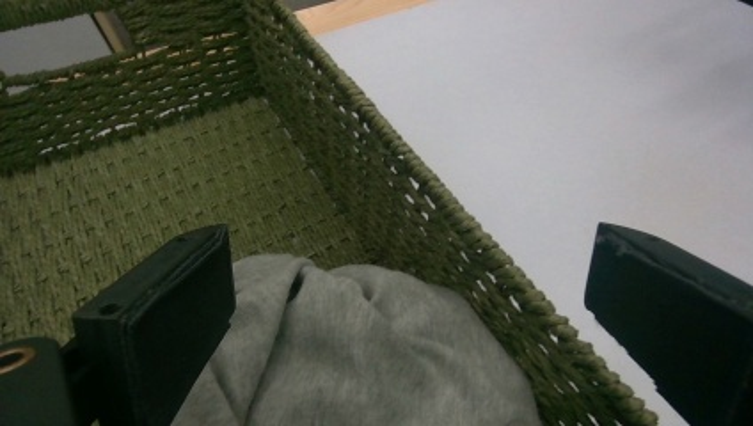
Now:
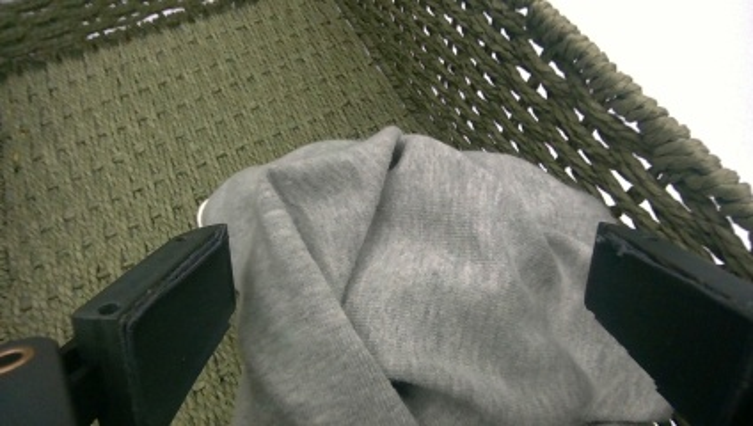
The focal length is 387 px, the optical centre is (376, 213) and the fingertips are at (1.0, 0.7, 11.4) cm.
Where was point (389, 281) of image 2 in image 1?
[284, 400]
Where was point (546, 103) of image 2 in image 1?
[427, 225]
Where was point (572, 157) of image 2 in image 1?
[450, 268]
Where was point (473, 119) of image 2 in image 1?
[384, 226]
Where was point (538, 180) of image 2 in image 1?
[419, 293]
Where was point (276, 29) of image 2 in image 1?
[220, 139]
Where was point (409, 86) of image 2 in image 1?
[336, 190]
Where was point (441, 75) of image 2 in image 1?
[358, 188]
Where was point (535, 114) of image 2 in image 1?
[424, 231]
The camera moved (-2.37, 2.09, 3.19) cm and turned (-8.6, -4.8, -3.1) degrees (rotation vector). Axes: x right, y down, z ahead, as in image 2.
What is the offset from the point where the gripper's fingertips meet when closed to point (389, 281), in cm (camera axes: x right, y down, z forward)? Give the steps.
Same point in image 1: (284, 400)
Lens distortion: small
Corrected for the turn = (284, 400) rotated by (8.6, 4.8, 3.1) degrees = (314, 326)
Parallax in x = 314 - 389 = -75 px
Pixels from centre = 314 - 376 = -62 px
Depth = (focal length · move right - pixels from centre · move ahead) / parallax = (387 · (-2.37) - (-62) · 3.19) / (-75) = (-917.19 - (-197.78)) / (-75) = -719.41 / (-75) = 9.6 cm
Right of the camera = (x - centre x) · depth / focal length = (389 - 376) · 9.6 / 387 = 0.3 cm
Down from the camera = (y - centre y) · depth / focal length = (281 - 213) · 9.6 / 387 = 1.7 cm
From the fingertips = (right, down, depth) - fingertips = (0.3, 1.7, 9.6) - (1.0, 0.7, 11.4) = (-0.7, 1.0, -1.8) cm
Between the fingers? yes
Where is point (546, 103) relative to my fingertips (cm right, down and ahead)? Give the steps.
Same point in image 1: (427, 225)
Lens distortion: small
Corrected for the turn = (427, 225) rotated by (8.6, 4.8, 3.1) degrees = (462, 170)
Parallax in x = 462 - 546 = -84 px
Pixels from centre = 462 - 376 = 86 px
Depth = (focal length · move right - pixels from centre · move ahead) / parallax = (387 · (-2.37) - 86 · 3.19) / (-84) = (-917.19 - 274.34) / (-84) = -1191.53 / (-84) = 14.2 cm
Right of the camera = (x - centre x) · depth / focal length = (546 - 376) · 14.2 / 387 = 6.2 cm
Down from the camera = (y - centre y) · depth / focal length = (103 - 213) · 14.2 / 387 = -4.0 cm
From the fingertips = (right, down, depth) - fingertips = (6.2, -4.0, 14.2) - (1.0, 0.7, 11.4) = (5.2, -4.7, 2.8) cm
Between the fingers? no
